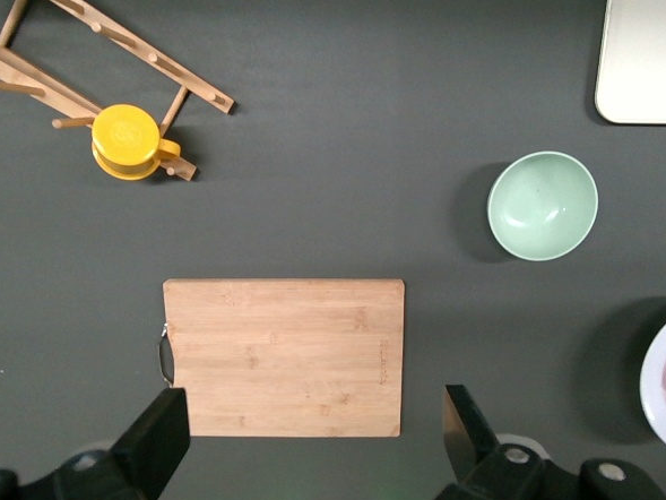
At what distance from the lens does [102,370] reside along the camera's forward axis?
65.1 centimetres

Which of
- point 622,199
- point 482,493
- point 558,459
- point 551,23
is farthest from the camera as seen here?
point 558,459

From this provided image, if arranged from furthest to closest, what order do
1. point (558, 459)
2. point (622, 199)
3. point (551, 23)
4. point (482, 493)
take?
point (558, 459) > point (622, 199) > point (551, 23) > point (482, 493)

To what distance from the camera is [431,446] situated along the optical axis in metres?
0.661

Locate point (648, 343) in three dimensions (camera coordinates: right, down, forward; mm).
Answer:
(457, 135, 617)

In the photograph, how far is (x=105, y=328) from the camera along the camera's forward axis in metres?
0.636

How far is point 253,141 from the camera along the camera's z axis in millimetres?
574

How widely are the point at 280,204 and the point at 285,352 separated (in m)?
0.208

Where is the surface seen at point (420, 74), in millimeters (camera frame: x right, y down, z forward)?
(110, -223, 549)

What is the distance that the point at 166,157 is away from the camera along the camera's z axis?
0.534m

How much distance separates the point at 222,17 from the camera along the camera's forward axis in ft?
1.781

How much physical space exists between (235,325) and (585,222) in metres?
0.478

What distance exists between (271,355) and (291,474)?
0.677ft

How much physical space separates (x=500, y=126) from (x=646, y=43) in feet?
0.653

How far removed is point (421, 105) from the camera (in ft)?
1.829

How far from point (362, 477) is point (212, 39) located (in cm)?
66.0

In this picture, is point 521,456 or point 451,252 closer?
point 521,456

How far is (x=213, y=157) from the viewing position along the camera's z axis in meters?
0.580

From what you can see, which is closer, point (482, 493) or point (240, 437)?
point (482, 493)

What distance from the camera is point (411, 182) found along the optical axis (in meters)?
0.579

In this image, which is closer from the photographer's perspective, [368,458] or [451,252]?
[451,252]

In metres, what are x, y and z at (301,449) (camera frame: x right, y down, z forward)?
(-0.048, 0.304, 0.668)

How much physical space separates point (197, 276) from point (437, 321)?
13.49 inches
